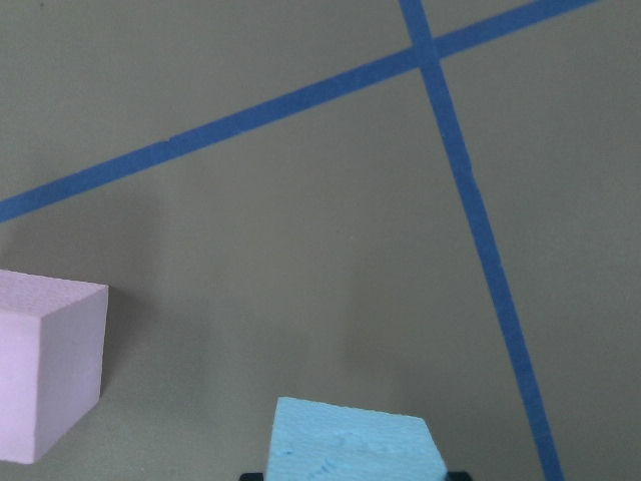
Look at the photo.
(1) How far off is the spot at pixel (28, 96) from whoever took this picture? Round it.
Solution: Looks like 0.22 m.
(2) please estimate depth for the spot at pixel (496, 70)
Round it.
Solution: Around 0.22 m.
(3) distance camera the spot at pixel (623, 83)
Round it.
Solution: About 0.22 m from the camera.
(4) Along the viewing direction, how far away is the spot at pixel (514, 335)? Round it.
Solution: The spot at pixel (514, 335) sits about 0.24 m away.
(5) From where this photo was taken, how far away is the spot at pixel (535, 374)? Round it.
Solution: The camera is 0.24 m from the spot at pixel (535, 374).
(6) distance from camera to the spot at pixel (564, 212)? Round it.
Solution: Around 0.23 m.
